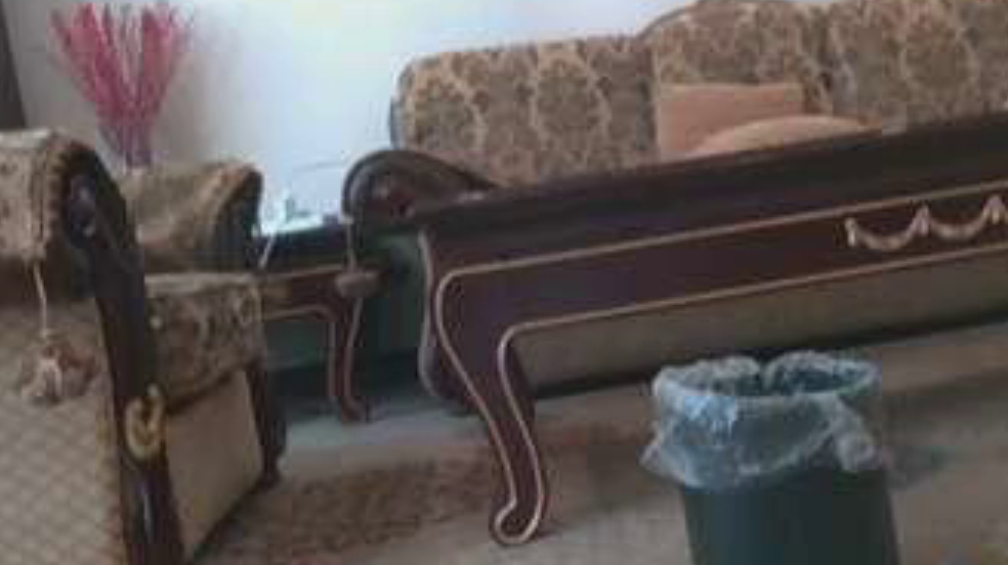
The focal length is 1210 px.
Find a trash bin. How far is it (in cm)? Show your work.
Position in the image: (775, 459)
Opposite edges: (686, 521), (890, 494)
Span in pixels = √((890 - 686)² + (521 - 494)²) = 206 px
Real span ≈ 20.3 cm
Distance = focal length × real span / span in pixels = 1210 × 20.3 / 206 = 119.2 cm
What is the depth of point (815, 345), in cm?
297.3
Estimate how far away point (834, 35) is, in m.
3.590
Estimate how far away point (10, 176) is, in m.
1.385
